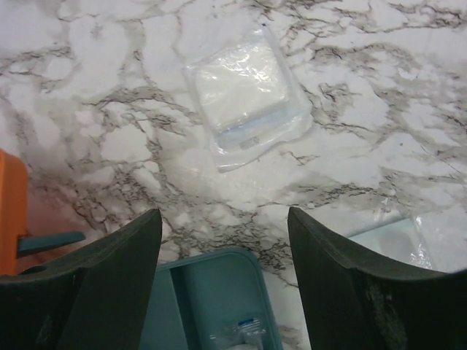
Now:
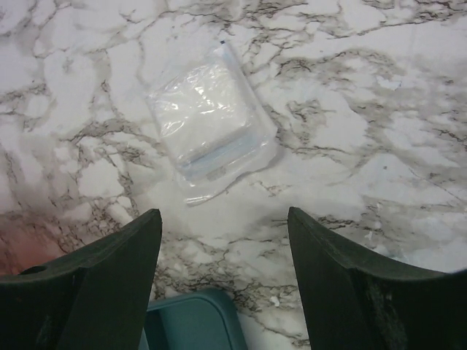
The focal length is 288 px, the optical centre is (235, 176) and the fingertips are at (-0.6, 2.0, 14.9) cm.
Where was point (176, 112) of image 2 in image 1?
[216, 83]
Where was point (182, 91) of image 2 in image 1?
[224, 64]
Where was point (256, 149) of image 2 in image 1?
[290, 123]
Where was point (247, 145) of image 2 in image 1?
[281, 118]
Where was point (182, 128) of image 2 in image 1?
[221, 98]
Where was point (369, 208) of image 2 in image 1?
[386, 178]
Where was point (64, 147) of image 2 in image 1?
[87, 111]
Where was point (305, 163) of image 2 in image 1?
[332, 137]
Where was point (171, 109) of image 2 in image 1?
[212, 80]
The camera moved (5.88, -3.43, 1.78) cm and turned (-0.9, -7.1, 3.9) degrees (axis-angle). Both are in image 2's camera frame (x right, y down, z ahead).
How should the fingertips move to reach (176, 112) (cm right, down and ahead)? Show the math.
Match in image 1: (216, 83)
Lens distortion: small
With the camera's turn undone = (216, 83) rotated by (0.9, 7.1, -3.9) degrees = (245, 78)
Shift in x = 245 − 176 = 69 px
Pixels from centre = 245 − 235 = 10 px
Depth = (focal length × move right − pixels from centre × move ahead) ÷ shift = (288 × 5.88 − 10 × 1.78) ÷ 69 = (1693.44 − 17.8) ÷ 69 = 1675.64 ÷ 69 = 24.3 cm
Right of the camera = (x − centre x) × depth ÷ focal length = (176 − 235) × 24.3 ÷ 288 = -5.0 cm
Down from the camera = (y − centre y) × depth ÷ focal length = (112 − 176) × 24.3 ÷ 288 = -5.4 cm
Offset = (right, down, depth) − fingertips = (-5.0, -5.4, 24.3) − (-0.6, 2.0, 14.9) = (-4.4, -7.4, 9.4) cm
Between the fingers? no
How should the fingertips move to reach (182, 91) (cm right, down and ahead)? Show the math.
Match in image 1: (224, 64)
Lens distortion: small
With the camera's turn undone = (224, 64) rotated by (0.9, 7.1, -3.9) degrees = (252, 58)
Shift in x = 252 − 182 = 70 px
Pixels from centre = 252 − 235 = 17 px
Depth = (focal length × move right − pixels from centre × move ahead) ÷ shift = (288 × 5.88 − 17 × 1.78) ÷ 70 = (1693.44 − 30.26) ÷ 70 = 1663.18 ÷ 70 = 23.8 cm
Right of the camera = (x − centre x) × depth ÷ focal length = (182 − 235) × 23.8 ÷ 288 = -4.4 cm
Down from the camera = (y − centre y) × depth ÷ focal length = (91 − 176) × 23.8 ÷ 288 = -7.0 cm
Offset = (right, down, depth) − fingertips = (-4.4, -7.0, 23.8) − (-0.6, 2.0, 14.9) = (-3.8, -9.0, 8.9) cm
Between the fingers? no
